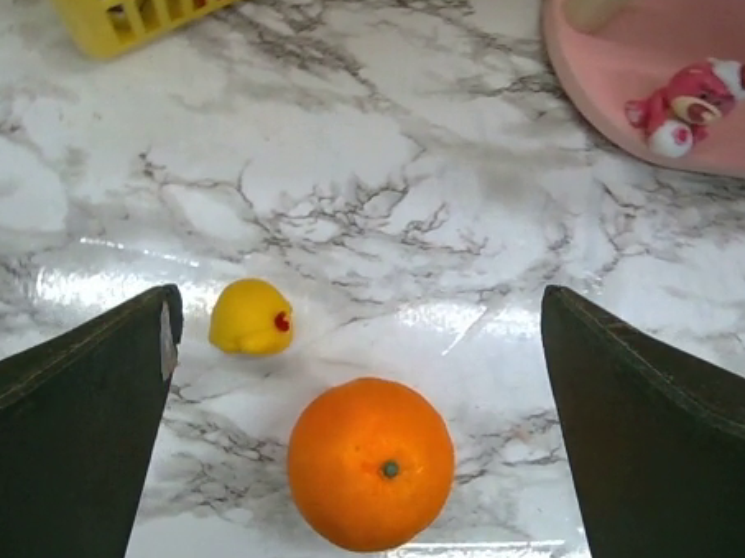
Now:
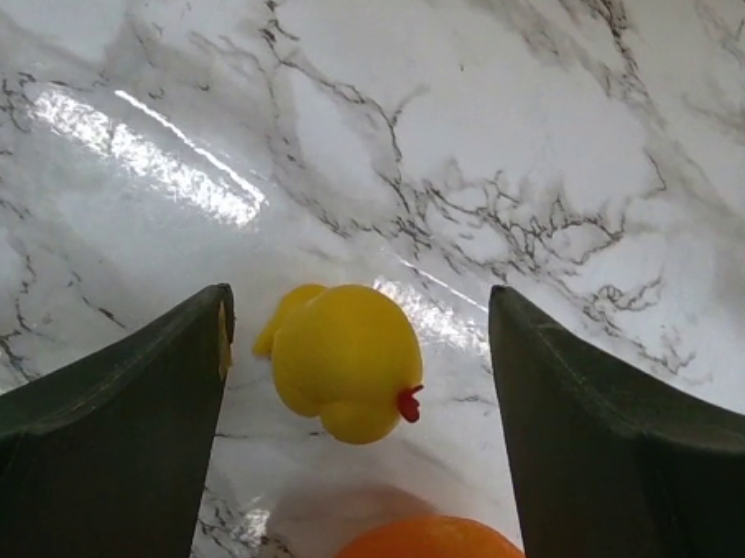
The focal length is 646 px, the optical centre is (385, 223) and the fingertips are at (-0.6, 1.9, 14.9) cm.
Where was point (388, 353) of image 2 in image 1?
[260, 304]
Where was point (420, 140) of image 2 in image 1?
[259, 190]
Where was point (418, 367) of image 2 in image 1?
[286, 305]
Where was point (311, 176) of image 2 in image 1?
[205, 237]
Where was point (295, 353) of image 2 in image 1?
[221, 328]
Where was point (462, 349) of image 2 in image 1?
[335, 295]
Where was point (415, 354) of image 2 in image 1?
[278, 300]
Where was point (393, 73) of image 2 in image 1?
[227, 160]
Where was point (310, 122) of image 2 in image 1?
[191, 209]
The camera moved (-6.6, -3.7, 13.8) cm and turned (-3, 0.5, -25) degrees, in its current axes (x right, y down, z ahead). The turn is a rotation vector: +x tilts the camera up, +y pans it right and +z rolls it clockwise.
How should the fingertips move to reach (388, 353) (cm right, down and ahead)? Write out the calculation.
Match in image 1: (260, 304)
Lens distortion: small
With the camera's turn undone = (260, 304) rotated by (3, -0.5, 25) degrees = (239, 210)
Parallax in x = 239 - 388 = -149 px
Pixels from centre = 239 - 385 = -146 px
Depth = (focal length × move right - pixels from centre × move ahead) / parallax = (646 × (-6.6) - (-146) × 13.8) / (-149) = (-4263.6 - (-2014.8)) / (-149) = -2248.8 / (-149) = 15.1 cm
Right of the camera = (x - centre x) × depth / focal length = (388 - 385) × 15.1 / 646 = 0.1 cm
Down from the camera = (y - centre y) × depth / focal length = (353 - 223) × 15.1 / 646 = 3.0 cm
Offset = (right, down, depth) - fingertips = (0.1, 3.0, 15.1) - (-0.6, 1.9, 14.9) = (0.7, 1.1, 0.2) cm
Between the fingers? yes
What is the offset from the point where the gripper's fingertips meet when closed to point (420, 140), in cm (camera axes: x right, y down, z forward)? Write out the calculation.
Match in image 1: (259, 190)
Lens distortion: small
With the camera's turn undone = (259, 190) rotated by (3, -0.5, 25) degrees = (286, 105)
Parallax in x = 286 - 420 = -134 px
Pixels from centre = 286 - 385 = -99 px
Depth = (focal length × move right - pixels from centre × move ahead) / parallax = (646 × (-6.6) - (-99) × 13.8) / (-134) = (-4263.6 - (-1366.2)) / (-134) = -2897.4 / (-134) = 21.6 cm
Right of the camera = (x - centre x) × depth / focal length = (420 - 385) × 21.6 / 646 = 1.2 cm
Down from the camera = (y - centre y) × depth / focal length = (140 - 223) × 21.6 / 646 = -2.8 cm
Offset = (right, down, depth) - fingertips = (1.2, -2.8, 21.6) - (-0.6, 1.9, 14.9) = (1.8, -4.7, 6.7) cm
Between the fingers? no
